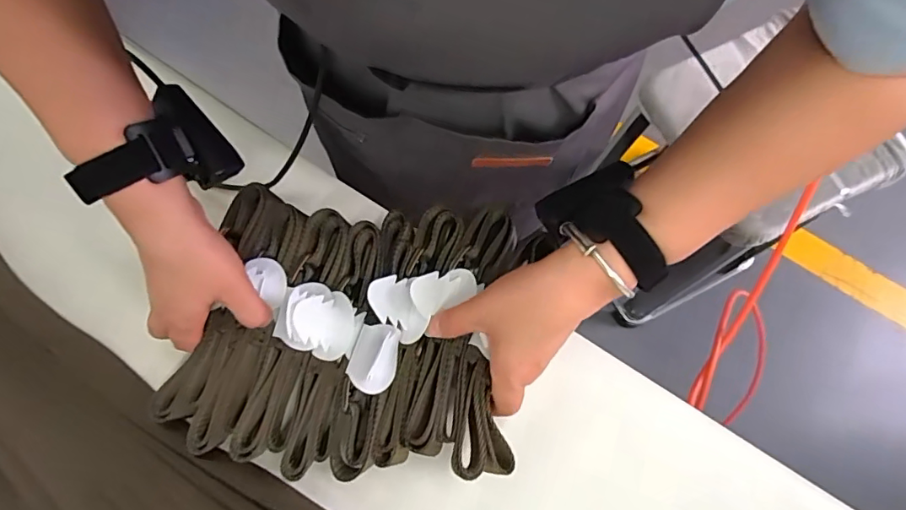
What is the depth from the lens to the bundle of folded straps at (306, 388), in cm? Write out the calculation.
Edge pixels: (153, 400), (490, 400)
True size across the view ≈ 25.9 cm
Size in pixels = 490 - 153 = 337 px
Focal length ≈ 520 px
Distance from the camera = focal length * true size / size in pixels = 520 * 25.9 / 337 = 40.0 cm
